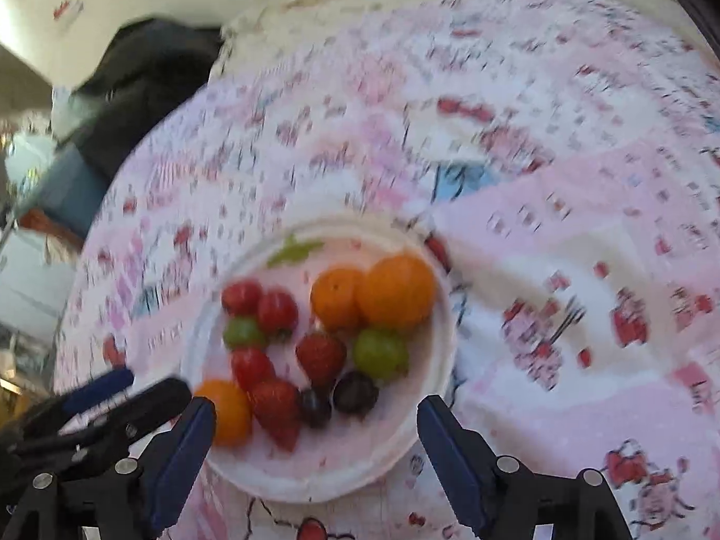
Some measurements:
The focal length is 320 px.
Input: Could you tell me the width of the dark grape?
Output: Roughly 24 mm
Input: Distance of the dark grape from the lens?
Output: Roughly 175 mm
